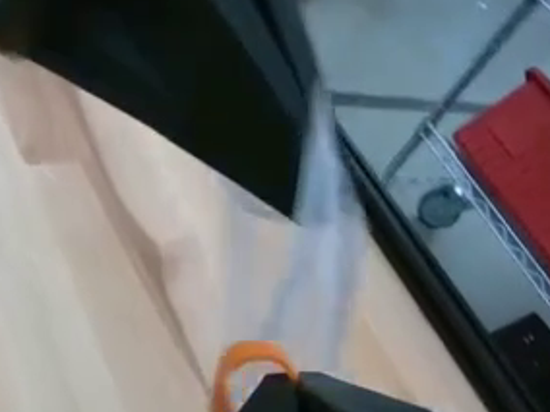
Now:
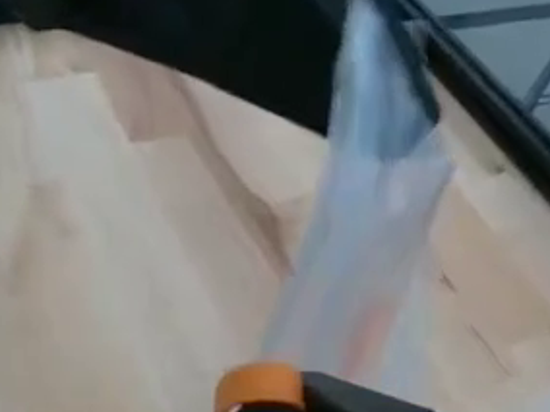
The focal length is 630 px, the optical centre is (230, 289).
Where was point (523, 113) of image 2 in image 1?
[383, 192]
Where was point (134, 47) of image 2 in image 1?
[93, 90]
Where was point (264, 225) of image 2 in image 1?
[149, 262]
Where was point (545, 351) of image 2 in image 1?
hidden
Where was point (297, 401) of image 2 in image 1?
on the gripper
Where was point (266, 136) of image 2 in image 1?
[158, 178]
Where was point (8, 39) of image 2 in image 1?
out of view
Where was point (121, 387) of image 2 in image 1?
out of view
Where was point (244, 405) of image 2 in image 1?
on the gripper
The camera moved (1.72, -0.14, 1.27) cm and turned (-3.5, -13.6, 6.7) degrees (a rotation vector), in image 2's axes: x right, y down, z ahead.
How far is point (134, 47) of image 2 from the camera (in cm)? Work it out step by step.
Same point in image 1: (93, 90)
Lens distortion: small
Corrected for the turn = (93, 90) rotated by (3.5, 13.6, -6.7) degrees = (219, 61)
Parallax in x = 219 − 134 = 85 px
Pixels from centre = 219 − 230 = -11 px
Depth = (focal length × move right − pixels from centre × move ahead) ÷ parallax = (630 × 1.72 − (-11) × 1.27) ÷ 85 = (1083.6 − (-13.97)) ÷ 85 = 1097.57 ÷ 85 = 12.9 cm
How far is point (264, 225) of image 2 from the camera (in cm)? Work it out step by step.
Same point in image 1: (149, 262)
Lens distortion: small
Corrected for the turn = (149, 262) rotated by (3.5, 13.6, -6.7) degrees = (294, 224)
Parallax in x = 294 − 264 = 30 px
Pixels from centre = 294 − 230 = 64 px
Depth = (focal length × move right − pixels from centre × move ahead) ÷ parallax = (630 × 1.72 − 64 × 1.27) ÷ 30 = (1083.6 − 81.28) ÷ 30 = 1002.32 ÷ 30 = 33.4 cm
